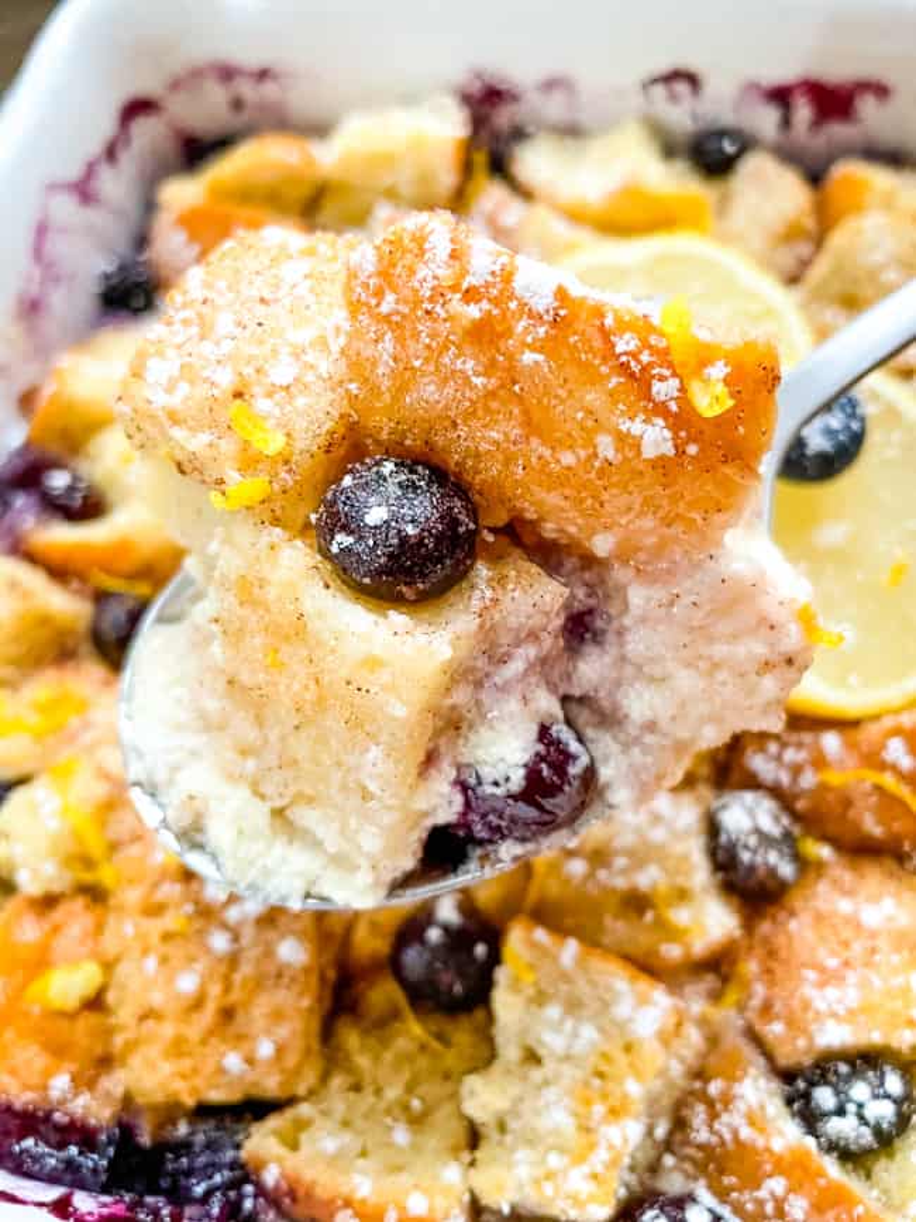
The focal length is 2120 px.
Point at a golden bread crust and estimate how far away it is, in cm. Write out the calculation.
Position in the image: (451, 384)
Edge pixels: (152, 333), (767, 440)
Size in pixels = √((767 − 152)² + (440 − 333)²) = 624 px
True size ≈ 5.8 cm
Depth = focal length × true size ÷ size in pixels = 2120 × 5.8 ÷ 624 = 19.7 cm
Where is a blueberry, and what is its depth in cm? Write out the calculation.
Position in the image: (398, 529)
Edge pixels: (319, 510), (474, 547)
Size in pixels = √((474 − 319)² + (547 − 510)²) = 159 px
True size ≈ 1.5 cm
Depth = focal length × true size ÷ size in pixels = 2120 × 1.5 ÷ 159 = 20.0 cm
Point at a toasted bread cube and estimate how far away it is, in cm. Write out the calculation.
Position in the image: (357, 696)
Edge pixels: (158, 790), (564, 599)
Size in pixels = √((564 − 158)² + (790 − 599)²) = 449 px
True size ≈ 4.4 cm
Depth = focal length × true size ÷ size in pixels = 2120 × 4.4 ÷ 449 = 20.8 cm
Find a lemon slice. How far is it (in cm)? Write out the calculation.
Position in the image: (702, 286)
Edge pixels: (584, 247), (809, 329)
Size in pixels = √((809 − 584)² + (329 − 247)²) = 239 px
True size ≈ 2.9 cm
Depth = focal length × true size ÷ size in pixels = 2120 × 2.9 ÷ 239 = 25.7 cm
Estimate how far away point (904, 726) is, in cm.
23.3
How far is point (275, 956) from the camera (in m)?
0.231
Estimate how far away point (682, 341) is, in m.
0.193
